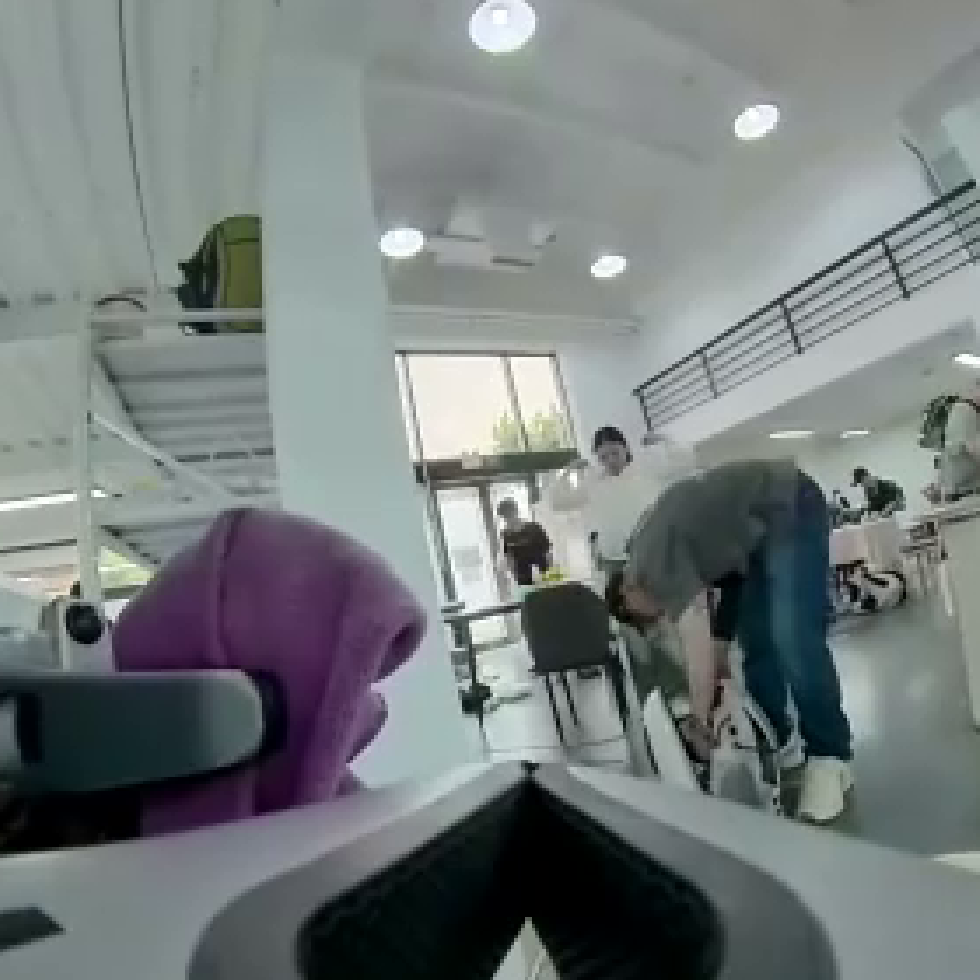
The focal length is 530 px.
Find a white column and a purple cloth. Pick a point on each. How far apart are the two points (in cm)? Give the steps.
White column: at (334, 397), depth ≈ 100.6 cm
Purple cloth: at (281, 596), depth ≈ 14.4 cm
Offset in the image plane ≈ 42.3 cm
Depth offset = 100.6 − 14.4 = 86.2 cm
Total distance = √(offset in the image plane² + depth offset²) = √(42.3² + 86.2²) = 96.0 cm
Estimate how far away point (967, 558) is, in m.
1.392
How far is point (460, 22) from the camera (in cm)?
346.5
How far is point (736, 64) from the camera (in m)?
4.307
